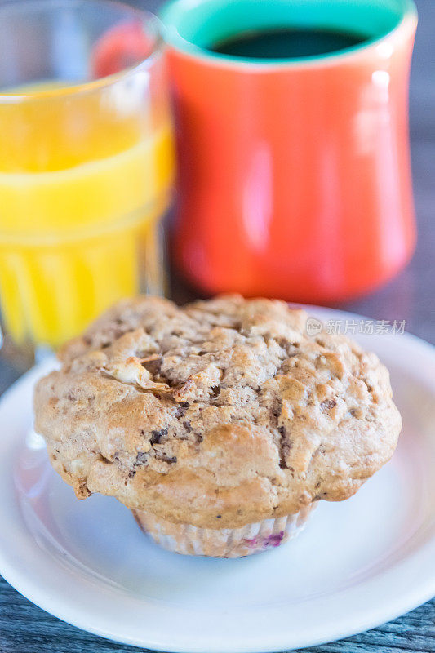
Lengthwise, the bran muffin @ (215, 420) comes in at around 10.6 centimeters.
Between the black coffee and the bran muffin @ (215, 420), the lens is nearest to the bran muffin.
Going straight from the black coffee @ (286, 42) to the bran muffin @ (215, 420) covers 18.6 centimeters.
